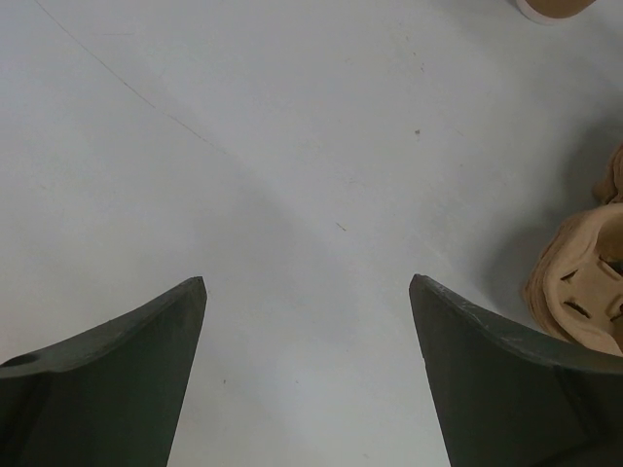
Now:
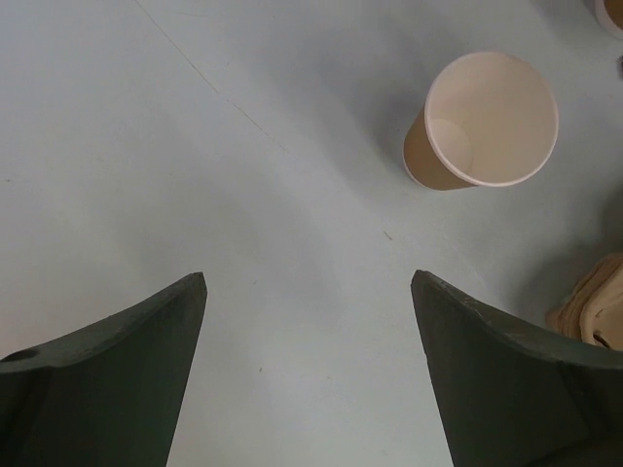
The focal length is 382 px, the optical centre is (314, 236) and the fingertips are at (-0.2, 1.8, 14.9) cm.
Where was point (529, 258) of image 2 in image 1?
[493, 232]
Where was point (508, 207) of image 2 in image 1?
[464, 182]
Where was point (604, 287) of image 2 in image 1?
[563, 248]
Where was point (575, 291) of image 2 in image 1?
[540, 258]
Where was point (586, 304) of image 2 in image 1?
[548, 268]
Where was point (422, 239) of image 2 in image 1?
[379, 226]
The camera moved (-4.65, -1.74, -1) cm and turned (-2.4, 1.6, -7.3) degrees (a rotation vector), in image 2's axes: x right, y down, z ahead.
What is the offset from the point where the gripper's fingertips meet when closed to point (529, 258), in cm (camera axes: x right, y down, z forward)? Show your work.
Match in image 1: (493, 232)
Lens distortion: small
With the camera's turn undone = (493, 232) rotated by (2.4, -1.6, 7.3) degrees = (480, 238)
Shift in x = 480 - 529 = -49 px
Pixels from centre = 480 - 314 = 166 px
Depth = (focal length · move right - pixels from centre · move ahead) / shift = (382 · (-4.65) - 166 · (-1)) / (-49) = (-1776.3 - (-166)) / (-49) = -1610.3 / (-49) = 32.9 cm
Right of the camera ≈ 18.7 cm
Down from the camera ≈ 1.9 cm
Offset = (right, down, depth) - fingertips = (18.7, 1.9, 32.9) - (-0.2, 1.8, 14.9) = (18.9, 0.1, 18.0) cm
Is that point where the fingertips would close? no
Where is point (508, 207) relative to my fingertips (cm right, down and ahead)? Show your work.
Match in image 1: (464, 182)
Lens distortion: small
With the camera's turn undone = (464, 182) rotated by (2.4, -1.6, 7.3) degrees = (459, 185)
Shift in x = 459 - 508 = -49 px
Pixels from centre = 459 - 314 = 145 px
Depth = (focal length · move right - pixels from centre · move ahead) / shift = (382 · (-4.65) - 145 · (-1)) / (-49) = (-1776.3 - (-145)) / (-49) = -1631.3 / (-49) = 33.3 cm
Right of the camera ≈ 17.1 cm
Down from the camera ≈ -2.6 cm
Offset = (right, down, depth) - fingertips = (17.1, -2.6, 33.3) - (-0.2, 1.8, 14.9) = (17.3, -4.4, 18.4) cm
Is that point where the fingertips would close? no
